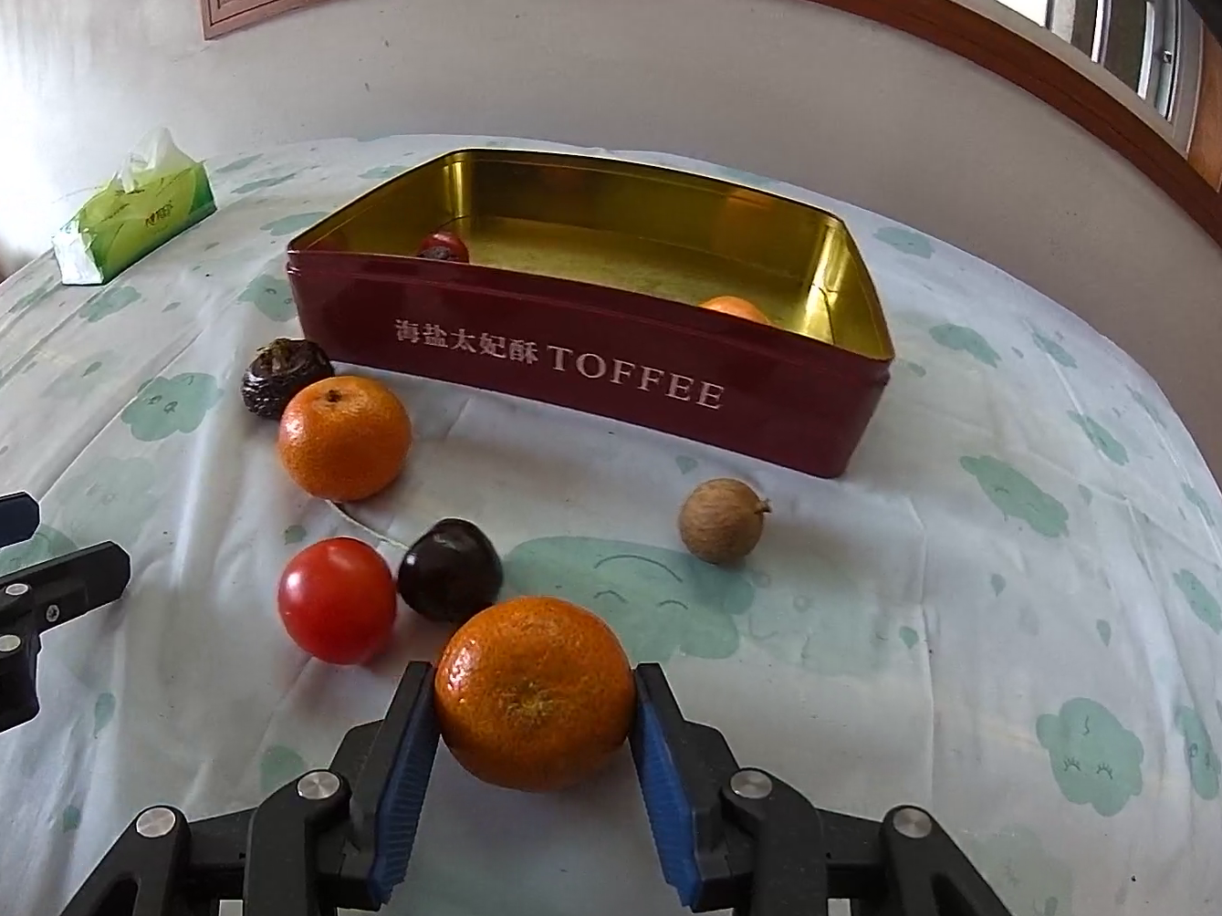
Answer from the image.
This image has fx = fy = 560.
Left or right: which direction should I push the green tissue pack to close its gap with the photo's centre line?
A) left B) right
B
An arrow drawn on the photo from the small brown fruit near (720,523) to the green tissue pack points which way horizontally, left or right?
A) right B) left
B
If the small brown fruit near (720,523) were moved to the other side of the tangerine near (533,680), which way would it travel in the picture, left or right?
A) right B) left
B
